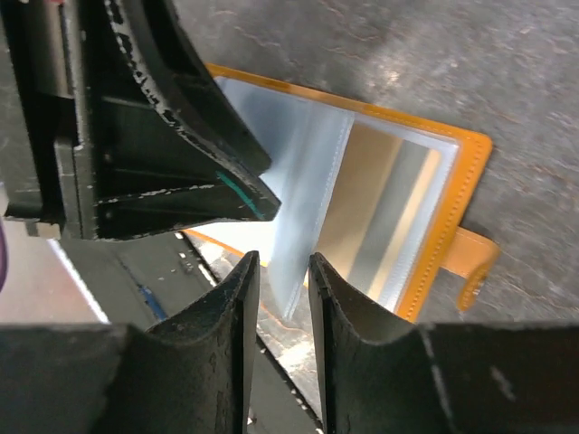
What is the direct line distance between the surface at (554, 120) and the surface at (287, 202)?
It's about 12.3cm.
What is the direct line distance between the surface at (230, 23) and the surface at (349, 98)?
It's about 8.3cm.
What is the direct line distance between the surface at (500, 47) and the surface at (386, 325)?
It's about 13.6cm.
camera to the surface at (386, 325) distance pls
Roughly 7.5cm from the viewpoint.
The surface at (268, 149) — depth?
Looks like 19.2cm.
The surface at (554, 120) or the surface at (230, 23), farther from camera?
the surface at (230, 23)
is the surface at (349, 98) more distant from the lens than the surface at (500, 47)
Yes
What's the depth of the surface at (287, 202) in this frame?
It's about 19.0cm away.
